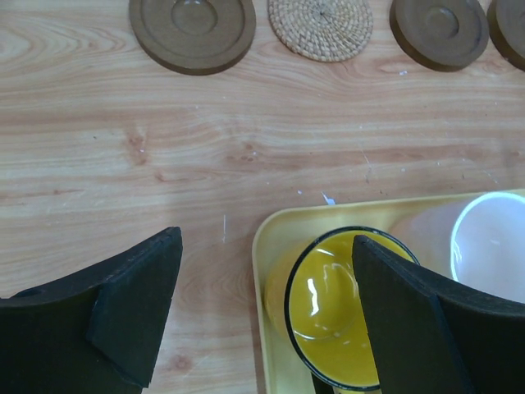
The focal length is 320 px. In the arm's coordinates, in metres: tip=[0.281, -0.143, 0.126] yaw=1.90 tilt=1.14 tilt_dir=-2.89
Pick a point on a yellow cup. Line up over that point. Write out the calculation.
Yellow cup: pixel (312, 304)
Where the gripper would land: (241, 258)
Error right in the picture: about 0.056 m
Error up in the picture: about -0.033 m
Picture right, in the arm's axes = (cos(yaw), sin(yaw)) = (cos(1.90), sin(1.90)) = (-0.323, 0.946)
Picture up, in the arm's axes = (-sin(yaw), cos(yaw)) = (-0.946, -0.323)
Move = error right * picture right + error up * picture up = 0.056 * (-0.323, 0.946) + (-0.033) * (-0.946, -0.323) = (0.013, 0.064) m
Target = tip + move = (0.281, -0.143) + (0.013, 0.064) = (0.294, -0.079) m
Distance to move = sqrt(0.013^2 + 0.064^2) = 0.065 m
Lined up already (within 0.02 m)? 0.065 >= 0.02, so no
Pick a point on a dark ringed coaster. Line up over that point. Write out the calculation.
Dark ringed coaster: pixel (505, 14)
Where the gripper would land: (241, 258)
Error right in the picture: about 0.274 m
Error up in the picture: about 0.272 m
Picture right, in the arm's axes = (cos(yaw), sin(yaw)) = (cos(1.90), sin(1.90)) = (-0.323, 0.946)
Picture up, in the arm's axes = (-sin(yaw), cos(yaw)) = (-0.946, -0.323)
Move = error right * picture right + error up * picture up = 0.274 * (-0.323, 0.946) + 0.272 * (-0.946, -0.323) = (-0.346, 0.171) m
Target = tip + move = (0.281, -0.143) + (-0.346, 0.171) = (-0.065, 0.028) m
Distance to move = sqrt((-0.346)^2 + 0.171^2) = 0.386 m
Lined up already (within 0.02 m)? 0.386 >= 0.02, so no
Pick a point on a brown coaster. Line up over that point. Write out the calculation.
Brown coaster: pixel (195, 37)
Where the gripper would land: (241, 258)
Error right in the picture: about -0.052 m
Error up in the picture: about 0.188 m
Picture right, in the arm's axes = (cos(yaw), sin(yaw)) = (cos(1.90), sin(1.90)) = (-0.323, 0.946)
Picture up, in the arm's axes = (-sin(yaw), cos(yaw)) = (-0.946, -0.323)
Move = error right * picture right + error up * picture up = -0.052 * (-0.323, 0.946) + 0.188 * (-0.946, -0.323) = (-0.161, -0.110) m
Target = tip + move = (0.281, -0.143) + (-0.161, -0.110) = (0.120, -0.253) m
Distance to move = sqrt((-0.161)^2 + (-0.110)^2) = 0.195 m
Lined up already (within 0.02 m)? 0.195 >= 0.02, so no
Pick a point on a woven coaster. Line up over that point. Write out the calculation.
Woven coaster: pixel (325, 30)
Where the gripper would land: (241, 258)
Error right in the picture: about 0.068 m
Error up in the picture: about 0.219 m
Picture right, in the arm's axes = (cos(yaw), sin(yaw)) = (cos(1.90), sin(1.90)) = (-0.323, 0.946)
Picture up, in the arm's axes = (-sin(yaw), cos(yaw)) = (-0.946, -0.323)
Move = error right * picture right + error up * picture up = 0.068 * (-0.323, 0.946) + 0.219 * (-0.946, -0.323) = (-0.229, -0.006) m
Target = tip + move = (0.281, -0.143) + (-0.229, -0.006) = (0.052, -0.149) m
Distance to move = sqrt((-0.229)^2 + (-0.006)^2) = 0.229 m
Lined up already (within 0.02 m)? 0.229 >= 0.02, so no
